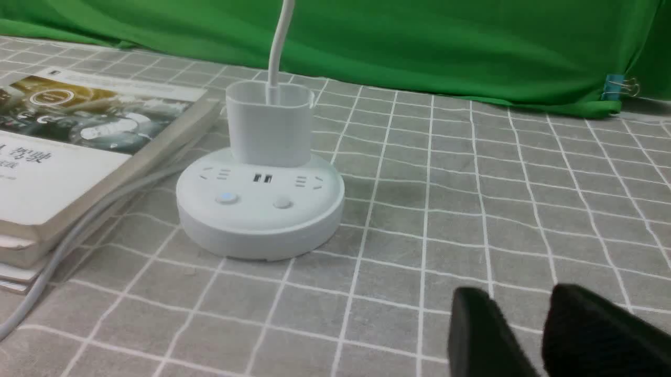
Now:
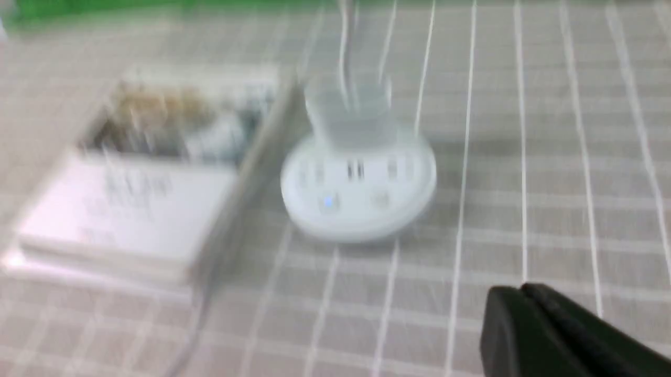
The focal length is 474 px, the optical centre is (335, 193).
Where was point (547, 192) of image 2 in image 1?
[447, 235]
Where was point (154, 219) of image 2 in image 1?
[16, 187]
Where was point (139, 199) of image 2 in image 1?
[5, 168]
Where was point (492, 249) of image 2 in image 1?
[389, 274]
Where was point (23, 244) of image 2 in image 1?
out of view
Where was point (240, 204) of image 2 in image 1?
[125, 195]
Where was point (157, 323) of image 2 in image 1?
out of view
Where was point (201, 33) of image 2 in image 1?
[130, 61]
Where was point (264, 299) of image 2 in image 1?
[124, 292]
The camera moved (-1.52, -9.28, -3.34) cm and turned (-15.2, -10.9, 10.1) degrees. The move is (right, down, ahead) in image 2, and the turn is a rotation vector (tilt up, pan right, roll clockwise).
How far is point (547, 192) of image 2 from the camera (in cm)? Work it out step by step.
Same point in image 1: (447, 235)
Lens distortion: small
Without the rotation = (447, 235) rotated by (15.2, 10.9, -10.1) degrees = (546, 76)
Shift in y = 76 - 192 = -116 px
Pixels from centre = 76 - 193 = -117 px
Depth = (focal length × move down - pixels from centre × move ahead) / shift = (474 × (-9.28) - (-117) × (-3.34)) / (-116) = (-4398.72 - 390.78) / (-116) = -4789.5 / (-116) = 41.3 cm
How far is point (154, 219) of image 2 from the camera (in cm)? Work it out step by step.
Same point in image 1: (16, 187)
Lens distortion: small
Without the rotation = (16, 187) rotated by (15.2, 10.9, -10.1) degrees = (121, 111)
Shift in y = 111 - 219 = -108 px
Pixels from centre = 111 - 193 = -82 px
Depth = (focal length × move down - pixels from centre × move ahead) / shift = (474 × (-9.28) - (-82) × (-3.34)) / (-108) = (-4398.72 - 273.88) / (-108) = -4672.6 / (-108) = 43.3 cm
